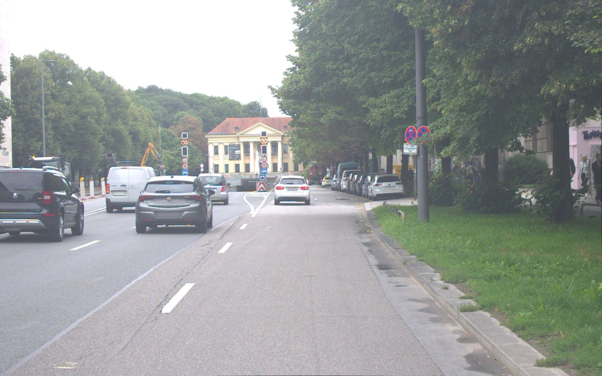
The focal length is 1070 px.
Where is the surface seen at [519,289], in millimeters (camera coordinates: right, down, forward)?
(2469, 1181, 12058)

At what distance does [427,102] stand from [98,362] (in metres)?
20.1

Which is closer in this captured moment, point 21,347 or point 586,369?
point 586,369

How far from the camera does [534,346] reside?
8847mm

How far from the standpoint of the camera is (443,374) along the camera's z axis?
8220 mm

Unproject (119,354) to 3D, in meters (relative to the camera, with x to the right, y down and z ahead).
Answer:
(-1.50, 1.41, 8.97)

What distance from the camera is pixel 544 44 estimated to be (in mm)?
14379

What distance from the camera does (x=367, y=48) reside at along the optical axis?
106ft

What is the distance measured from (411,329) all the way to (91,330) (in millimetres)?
3140

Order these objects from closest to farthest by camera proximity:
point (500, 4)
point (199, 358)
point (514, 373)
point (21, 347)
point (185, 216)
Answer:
point (514, 373) → point (199, 358) → point (21, 347) → point (500, 4) → point (185, 216)

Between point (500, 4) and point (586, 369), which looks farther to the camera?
point (500, 4)

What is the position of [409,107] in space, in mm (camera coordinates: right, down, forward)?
(2894, -2001, 28213)

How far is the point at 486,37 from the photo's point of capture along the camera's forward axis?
15.8m

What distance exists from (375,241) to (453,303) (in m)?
12.5

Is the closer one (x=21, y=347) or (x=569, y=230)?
(x=21, y=347)

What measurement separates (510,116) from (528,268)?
663cm

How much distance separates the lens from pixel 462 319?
11.0 m

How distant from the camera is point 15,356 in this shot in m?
8.95

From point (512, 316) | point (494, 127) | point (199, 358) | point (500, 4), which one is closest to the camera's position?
point (199, 358)

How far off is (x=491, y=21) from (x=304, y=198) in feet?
120

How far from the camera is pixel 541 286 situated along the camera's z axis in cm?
1205

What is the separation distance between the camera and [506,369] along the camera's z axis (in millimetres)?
8253

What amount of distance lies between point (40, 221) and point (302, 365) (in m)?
15.2
